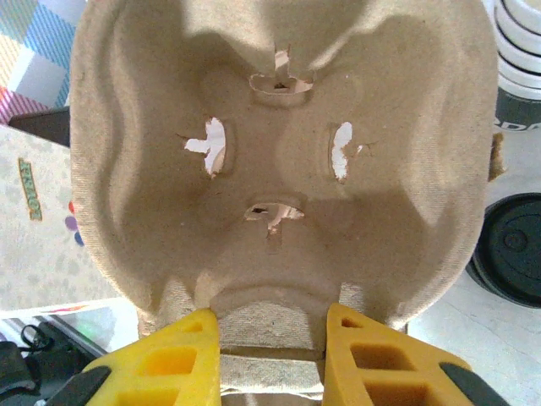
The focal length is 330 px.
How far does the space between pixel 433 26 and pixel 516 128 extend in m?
0.300

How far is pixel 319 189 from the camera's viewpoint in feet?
0.393

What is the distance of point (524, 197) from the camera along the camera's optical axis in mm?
260

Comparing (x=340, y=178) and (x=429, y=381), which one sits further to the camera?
(x=340, y=178)

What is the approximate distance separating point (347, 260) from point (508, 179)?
12.11 inches

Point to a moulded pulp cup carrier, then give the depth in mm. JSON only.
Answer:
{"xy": [279, 152], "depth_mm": 120}

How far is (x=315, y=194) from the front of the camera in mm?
120

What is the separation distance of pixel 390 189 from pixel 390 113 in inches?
0.90

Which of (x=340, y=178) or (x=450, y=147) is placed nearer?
(x=450, y=147)

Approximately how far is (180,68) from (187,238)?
0.052 meters

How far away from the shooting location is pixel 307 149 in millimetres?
120

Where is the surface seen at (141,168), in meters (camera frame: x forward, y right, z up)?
(0.091, -0.034, 0.010)

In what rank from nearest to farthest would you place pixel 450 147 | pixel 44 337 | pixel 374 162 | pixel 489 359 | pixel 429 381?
pixel 429 381
pixel 450 147
pixel 374 162
pixel 489 359
pixel 44 337

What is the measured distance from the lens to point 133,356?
6.7cm

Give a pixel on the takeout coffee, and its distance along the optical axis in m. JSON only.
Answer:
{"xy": [514, 249], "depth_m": 0.251}

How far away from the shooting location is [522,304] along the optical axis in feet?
0.835

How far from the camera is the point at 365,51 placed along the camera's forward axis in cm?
10.1

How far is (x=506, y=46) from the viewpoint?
21.7 centimetres

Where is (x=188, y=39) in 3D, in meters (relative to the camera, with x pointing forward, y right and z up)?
(0.097, -0.023, 0.049)
